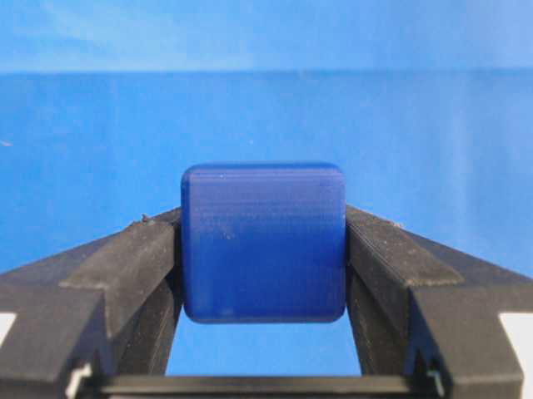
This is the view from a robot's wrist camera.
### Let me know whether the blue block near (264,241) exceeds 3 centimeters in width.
yes

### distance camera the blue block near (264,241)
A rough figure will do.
13 centimeters, roughly.

